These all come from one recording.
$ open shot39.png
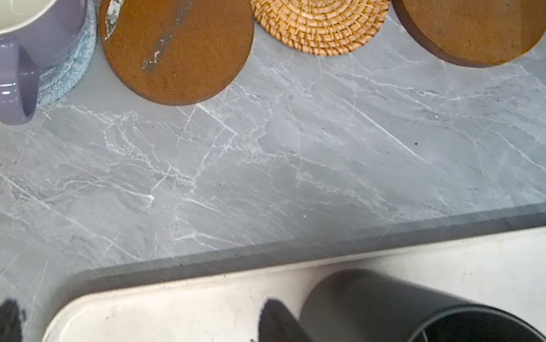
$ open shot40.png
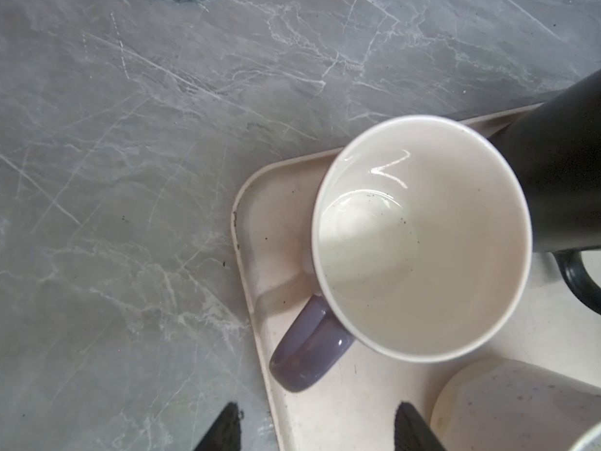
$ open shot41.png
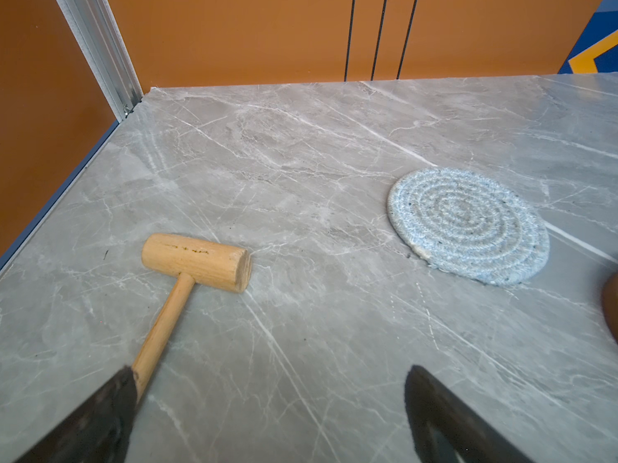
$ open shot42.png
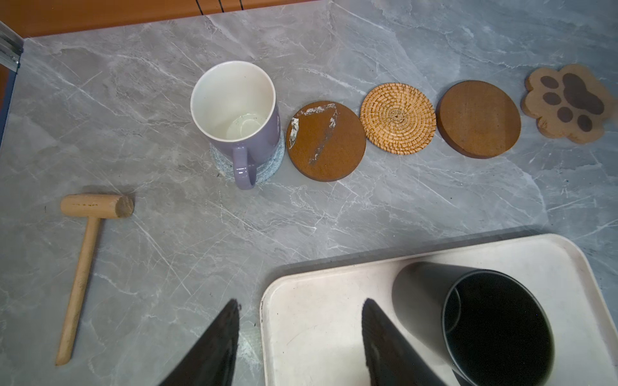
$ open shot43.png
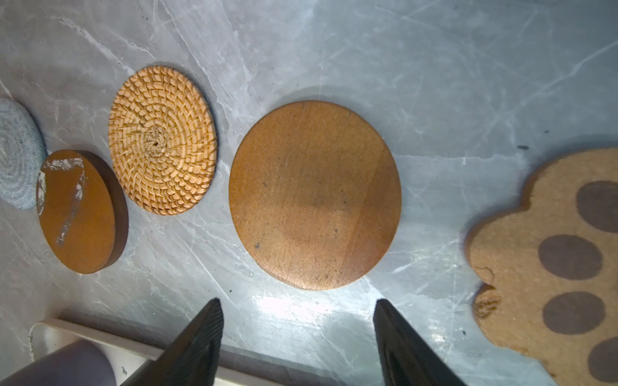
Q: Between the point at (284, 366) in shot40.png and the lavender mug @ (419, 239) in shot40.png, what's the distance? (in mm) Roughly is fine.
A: 119mm
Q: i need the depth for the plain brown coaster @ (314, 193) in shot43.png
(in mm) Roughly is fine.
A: 133mm
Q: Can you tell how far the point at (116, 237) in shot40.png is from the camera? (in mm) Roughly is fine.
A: 198mm
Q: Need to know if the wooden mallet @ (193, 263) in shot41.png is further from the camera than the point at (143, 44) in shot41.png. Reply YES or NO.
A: NO
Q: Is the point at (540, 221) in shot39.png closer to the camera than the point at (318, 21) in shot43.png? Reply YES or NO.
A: NO
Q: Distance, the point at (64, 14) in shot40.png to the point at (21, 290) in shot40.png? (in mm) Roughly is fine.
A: 156mm
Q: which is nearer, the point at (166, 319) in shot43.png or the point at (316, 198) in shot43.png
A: The point at (316, 198) in shot43.png
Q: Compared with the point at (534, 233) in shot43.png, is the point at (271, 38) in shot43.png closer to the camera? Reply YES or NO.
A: NO
